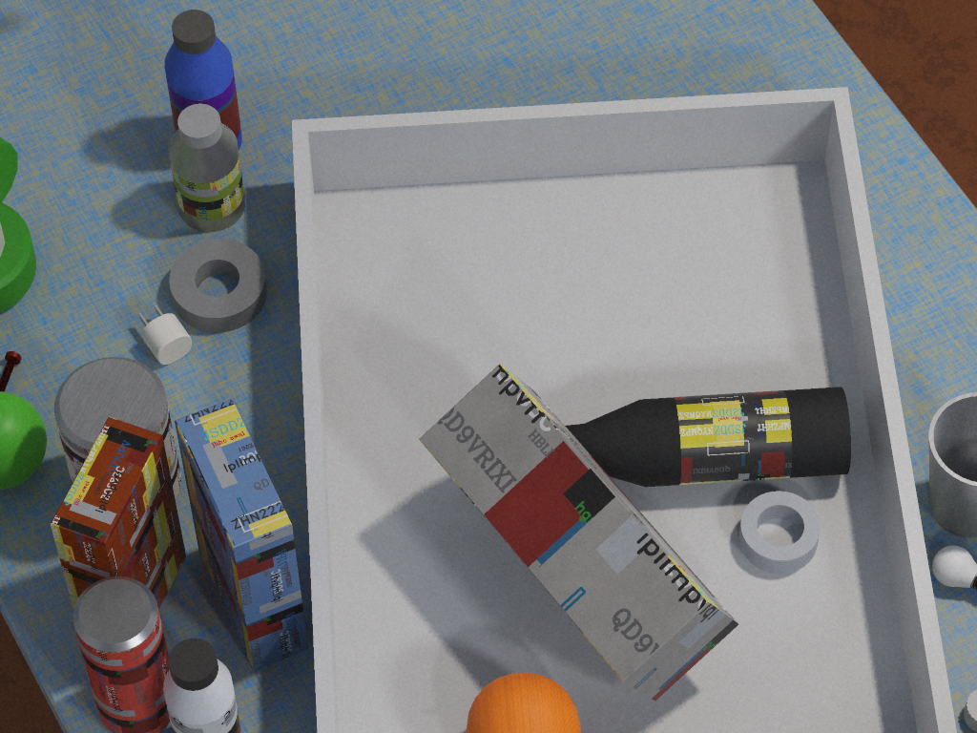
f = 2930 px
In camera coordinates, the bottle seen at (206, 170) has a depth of 2.07m.
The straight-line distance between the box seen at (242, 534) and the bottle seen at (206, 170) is 0.36m.
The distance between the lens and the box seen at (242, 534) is 1.80m.
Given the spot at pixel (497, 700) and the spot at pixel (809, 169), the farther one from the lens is the spot at pixel (809, 169).
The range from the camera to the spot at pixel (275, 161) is 2.17m.
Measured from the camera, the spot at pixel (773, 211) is 2.14m away.
